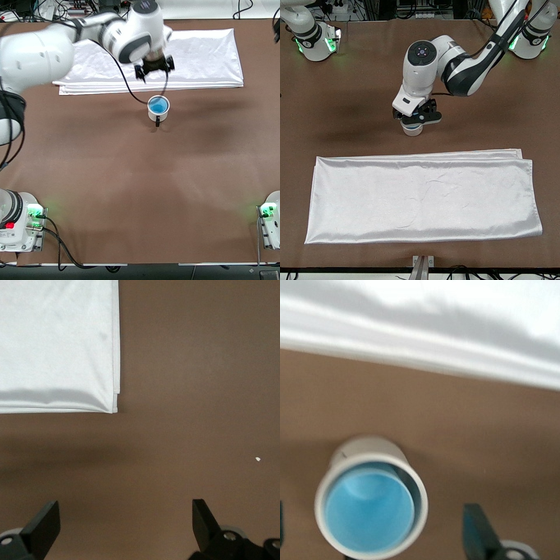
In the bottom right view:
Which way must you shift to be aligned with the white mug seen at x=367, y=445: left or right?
Left.
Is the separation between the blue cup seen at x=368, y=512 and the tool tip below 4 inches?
No.
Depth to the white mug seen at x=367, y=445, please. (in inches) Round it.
12 inches.
